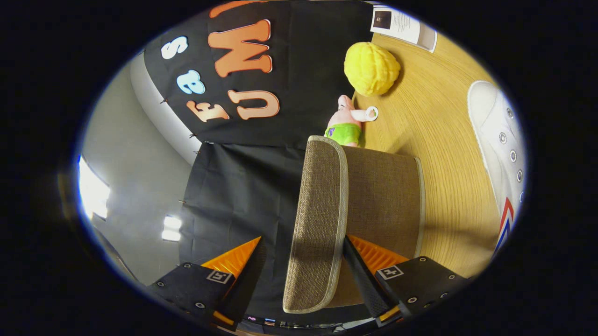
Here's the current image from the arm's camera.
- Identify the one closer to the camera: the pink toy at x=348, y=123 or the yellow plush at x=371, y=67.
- The yellow plush
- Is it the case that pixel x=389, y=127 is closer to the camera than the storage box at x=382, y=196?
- No
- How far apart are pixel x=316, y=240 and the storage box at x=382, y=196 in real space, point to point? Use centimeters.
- 10.3cm
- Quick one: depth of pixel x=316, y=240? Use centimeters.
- 12.5cm
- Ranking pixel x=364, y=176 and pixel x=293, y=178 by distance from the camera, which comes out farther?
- Pixel x=293, y=178
